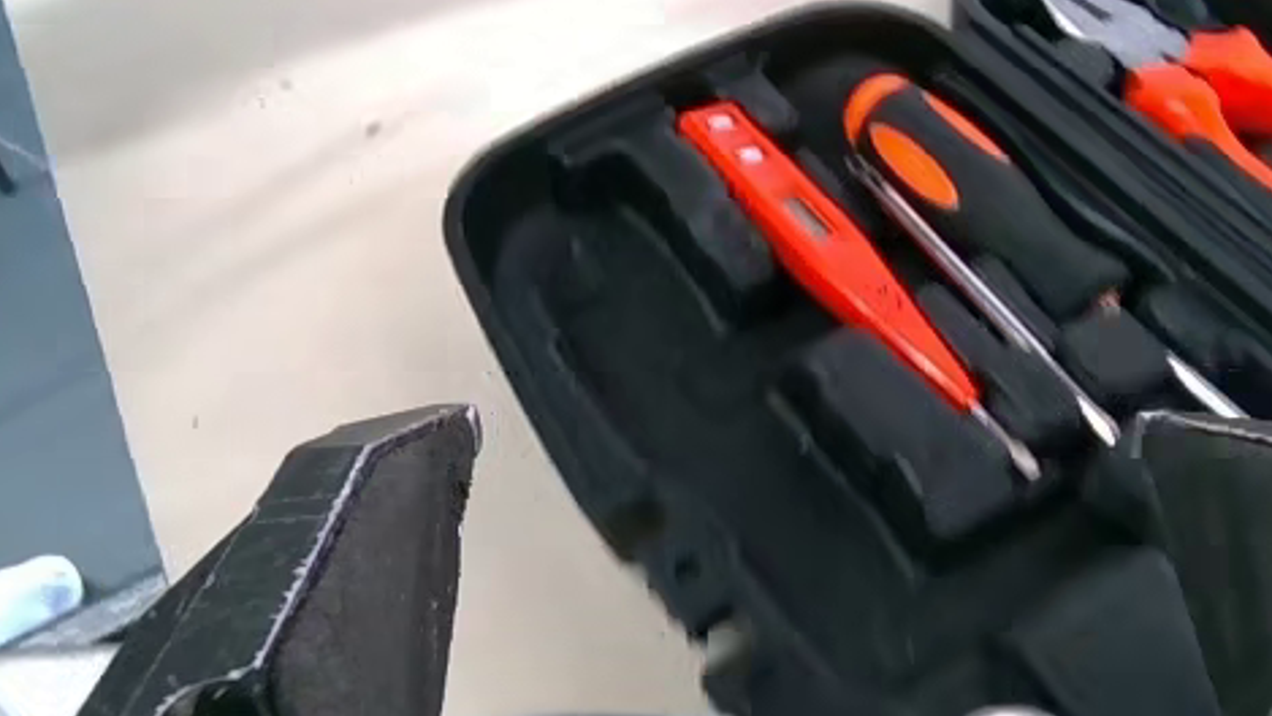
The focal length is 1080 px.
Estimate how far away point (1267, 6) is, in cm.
28.3
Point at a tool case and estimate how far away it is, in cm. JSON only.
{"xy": [880, 584], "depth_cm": 20.9}
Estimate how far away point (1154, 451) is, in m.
0.099
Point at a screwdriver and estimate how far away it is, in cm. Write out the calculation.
Position in the image: (820, 245)
Edges: (836, 317), (887, 269)
Apparent span = √((887 - 836)² + (317 - 269)²) = 70 px
True span ≈ 1.6 cm
Distance = focal length × true span / apparent span = 1080 × 1.6 / 70 = 24.7 cm
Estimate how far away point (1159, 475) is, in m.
0.098
